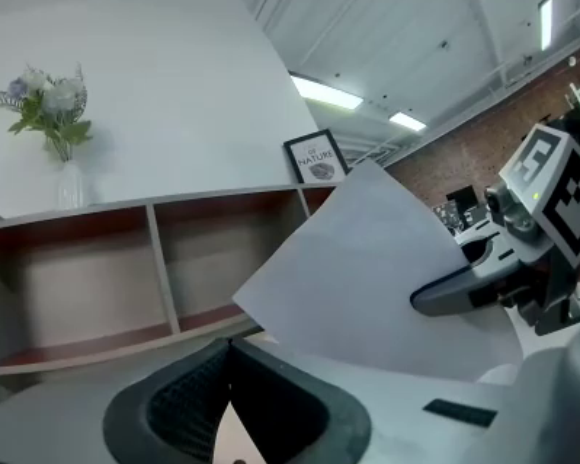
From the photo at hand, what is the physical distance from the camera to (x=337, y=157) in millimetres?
692

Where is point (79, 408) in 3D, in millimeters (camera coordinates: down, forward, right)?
(339, 215, -361)

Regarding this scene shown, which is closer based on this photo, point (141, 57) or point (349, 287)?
point (349, 287)

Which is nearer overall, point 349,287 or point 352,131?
point 349,287

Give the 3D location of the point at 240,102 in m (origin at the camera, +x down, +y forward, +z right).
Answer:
(-0.443, 0.673, -0.148)

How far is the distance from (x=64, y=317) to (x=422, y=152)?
20.876 feet

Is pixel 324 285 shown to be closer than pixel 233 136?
Yes

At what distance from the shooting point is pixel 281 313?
0.208m

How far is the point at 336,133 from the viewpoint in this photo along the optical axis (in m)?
3.980

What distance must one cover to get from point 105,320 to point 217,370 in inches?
15.92

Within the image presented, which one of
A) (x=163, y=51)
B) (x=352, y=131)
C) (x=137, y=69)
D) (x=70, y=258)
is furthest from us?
(x=352, y=131)

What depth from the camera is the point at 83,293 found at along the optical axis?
294 millimetres

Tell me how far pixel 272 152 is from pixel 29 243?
683 mm

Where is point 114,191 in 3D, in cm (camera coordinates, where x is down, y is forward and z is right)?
(-9.5, 37.7, -37.9)

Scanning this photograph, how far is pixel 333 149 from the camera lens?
2.298 feet

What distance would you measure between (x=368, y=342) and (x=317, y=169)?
55.7cm

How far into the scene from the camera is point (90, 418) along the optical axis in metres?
0.221

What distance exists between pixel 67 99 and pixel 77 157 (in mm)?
156

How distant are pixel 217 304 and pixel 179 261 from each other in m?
0.129

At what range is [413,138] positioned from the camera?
5032 mm

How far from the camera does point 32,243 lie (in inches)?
9.20

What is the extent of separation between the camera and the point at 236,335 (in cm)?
45.1

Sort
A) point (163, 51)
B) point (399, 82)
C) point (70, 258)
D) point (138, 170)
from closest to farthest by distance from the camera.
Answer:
1. point (70, 258)
2. point (138, 170)
3. point (163, 51)
4. point (399, 82)
